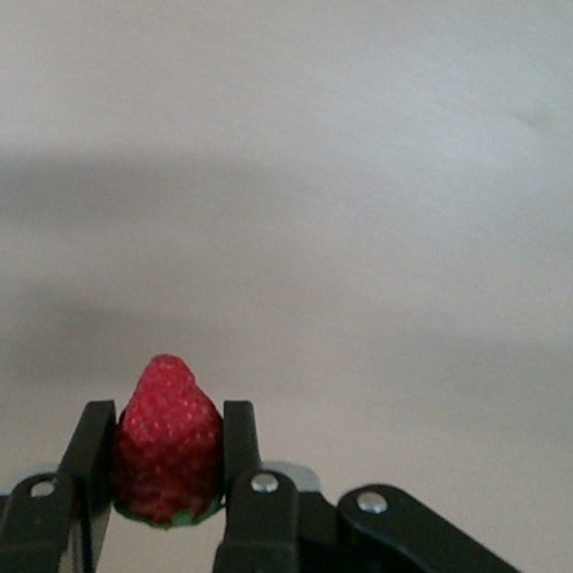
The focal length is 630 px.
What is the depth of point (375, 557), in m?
0.100
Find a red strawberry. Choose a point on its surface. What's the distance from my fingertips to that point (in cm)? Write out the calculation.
Where the fingertips would meet: at (169, 435), depth ≈ 16.4 cm
Red strawberry: at (168, 443), depth ≈ 13.8 cm
Forward = object depth - fingertip depth = 13.8 - 16.4 = -2.6 cm
Right of the fingertips ≈ 0.2 cm
Down from the fingertips ≈ -0.8 cm
Total distance = √(forward² + right² + down²) = √((-2.6)² + 0.2² + (-0.8)²) = 2.7 cm
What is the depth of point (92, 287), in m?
0.277
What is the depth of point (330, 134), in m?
0.262
